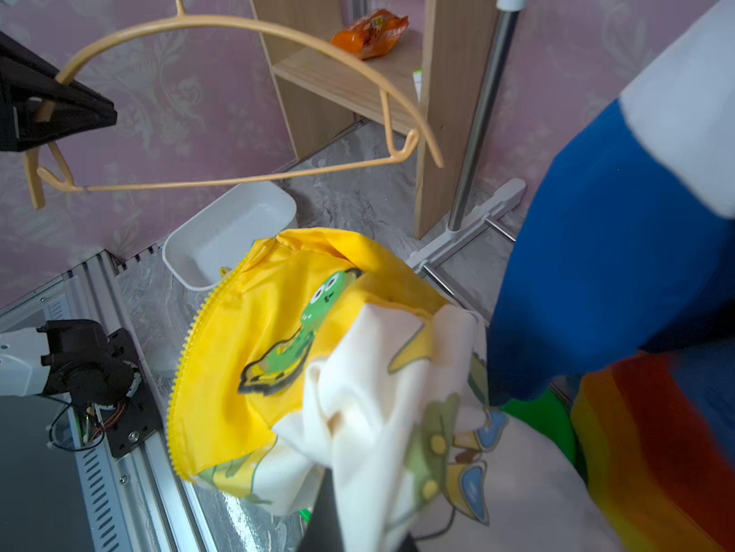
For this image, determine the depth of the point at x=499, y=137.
24.4 inches

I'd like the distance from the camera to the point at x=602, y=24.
16.5 inches

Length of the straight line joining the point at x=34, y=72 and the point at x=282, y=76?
18.1 inches

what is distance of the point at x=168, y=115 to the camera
22.7 inches

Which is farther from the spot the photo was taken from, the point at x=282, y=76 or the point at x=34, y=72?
the point at x=282, y=76

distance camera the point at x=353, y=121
33.4 inches

